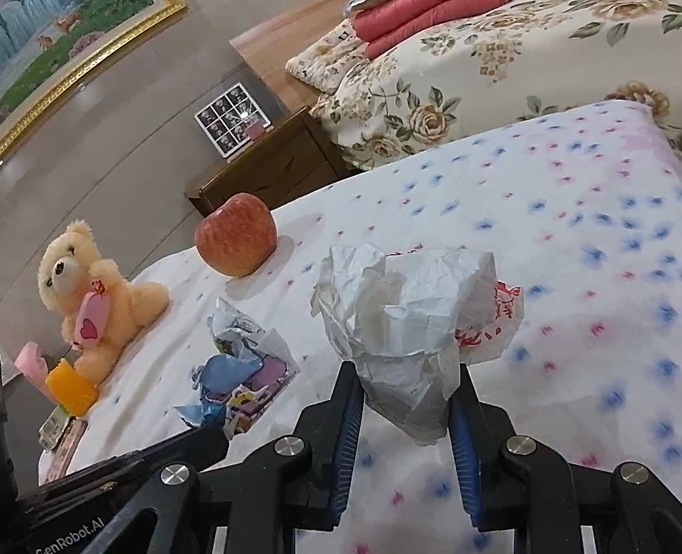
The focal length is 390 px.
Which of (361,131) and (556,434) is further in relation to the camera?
(361,131)

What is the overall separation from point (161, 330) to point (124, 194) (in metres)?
1.260

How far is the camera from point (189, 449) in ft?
0.513

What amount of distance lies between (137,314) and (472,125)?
0.897m

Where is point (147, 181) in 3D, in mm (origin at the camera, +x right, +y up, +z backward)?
(-848, 402, -1478)

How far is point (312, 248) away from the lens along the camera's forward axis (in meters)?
0.372

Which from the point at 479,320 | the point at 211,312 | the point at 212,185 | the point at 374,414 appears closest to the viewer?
the point at 479,320

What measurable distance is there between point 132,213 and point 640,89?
1.763 m

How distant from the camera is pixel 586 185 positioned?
0.206 metres

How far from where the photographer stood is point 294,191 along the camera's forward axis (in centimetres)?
141.8

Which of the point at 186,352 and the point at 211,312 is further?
the point at 211,312

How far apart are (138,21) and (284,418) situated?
5.924 ft

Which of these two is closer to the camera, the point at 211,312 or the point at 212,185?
the point at 211,312

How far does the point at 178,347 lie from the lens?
0.395 m

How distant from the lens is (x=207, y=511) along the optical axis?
6.7cm

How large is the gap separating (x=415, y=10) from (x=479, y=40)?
0.446 meters

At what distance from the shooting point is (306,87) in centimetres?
152.9

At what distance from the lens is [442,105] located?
978mm

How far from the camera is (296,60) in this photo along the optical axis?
1.471m

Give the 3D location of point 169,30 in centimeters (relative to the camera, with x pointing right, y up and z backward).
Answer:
(-81.9, 108.0, -134.4)

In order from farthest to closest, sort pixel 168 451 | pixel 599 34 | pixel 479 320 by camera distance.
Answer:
pixel 599 34 → pixel 168 451 → pixel 479 320

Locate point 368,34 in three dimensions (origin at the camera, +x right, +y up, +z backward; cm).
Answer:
(7.0, 89.7, -122.2)

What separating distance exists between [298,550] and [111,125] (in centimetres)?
171.1
